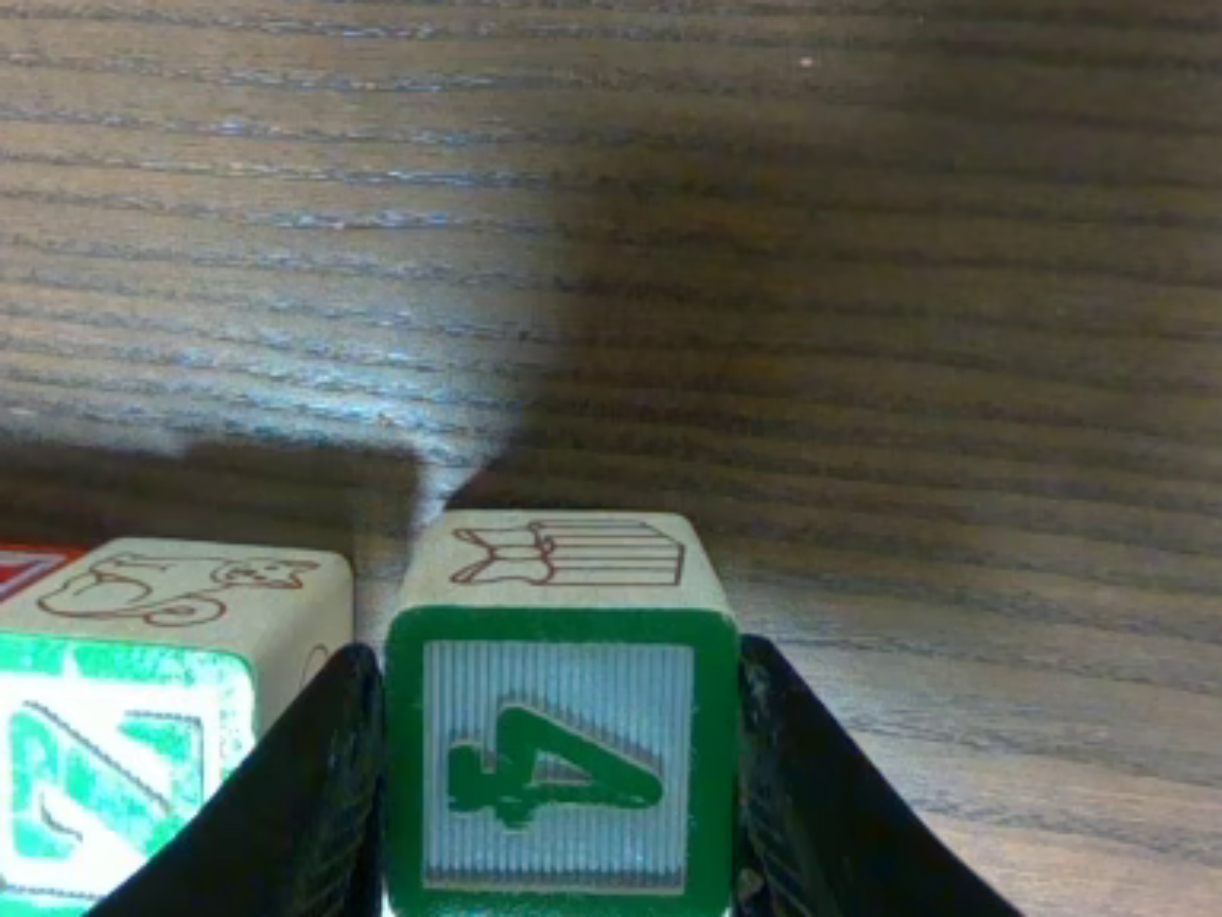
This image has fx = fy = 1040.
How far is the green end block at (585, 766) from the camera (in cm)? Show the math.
True size ≈ 2.7 cm
Endpoints: (394, 764), (734, 769)
Size in the image = sqrt((734 - 394)^2 + (769 - 764)^2) = 340 px
Distance = focal length * true size / size in the image = 1040 * 2.7 / 340 = 8.3 cm
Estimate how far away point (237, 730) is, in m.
0.09
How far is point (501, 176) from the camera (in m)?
0.11
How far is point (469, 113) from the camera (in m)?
0.11
